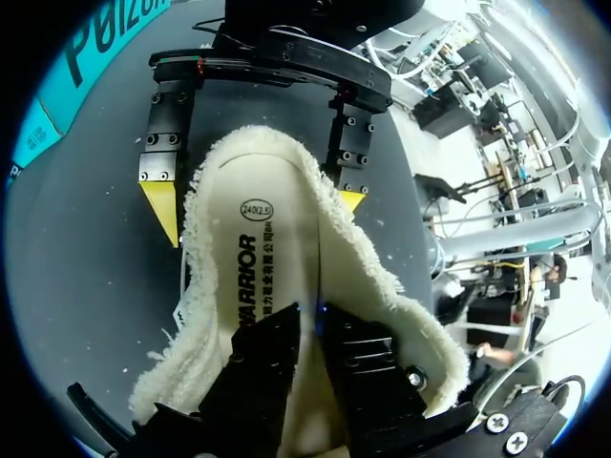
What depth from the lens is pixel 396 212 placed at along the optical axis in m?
0.191

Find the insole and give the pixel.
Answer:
(278, 249)

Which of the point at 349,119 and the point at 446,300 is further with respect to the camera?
the point at 446,300

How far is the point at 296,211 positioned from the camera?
0.355ft

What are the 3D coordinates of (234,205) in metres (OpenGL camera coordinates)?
(-0.040, 0.015, -0.099)

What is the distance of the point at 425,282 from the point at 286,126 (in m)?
0.211

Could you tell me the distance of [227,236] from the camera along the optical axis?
9.8 cm

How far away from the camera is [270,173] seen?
10.4 cm

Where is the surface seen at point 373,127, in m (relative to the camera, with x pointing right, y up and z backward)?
(0.036, 0.062, -0.102)

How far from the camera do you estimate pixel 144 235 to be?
0.096 meters

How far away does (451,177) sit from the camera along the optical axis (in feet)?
5.339

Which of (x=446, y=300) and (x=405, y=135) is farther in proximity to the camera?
(x=405, y=135)

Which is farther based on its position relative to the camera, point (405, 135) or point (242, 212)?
point (405, 135)

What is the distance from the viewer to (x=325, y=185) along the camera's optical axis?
10.0cm

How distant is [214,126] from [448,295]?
112.4cm

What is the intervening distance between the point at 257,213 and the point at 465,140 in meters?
3.400

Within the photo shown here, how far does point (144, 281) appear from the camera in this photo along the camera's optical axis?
0.091 metres

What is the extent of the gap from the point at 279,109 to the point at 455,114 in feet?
6.008
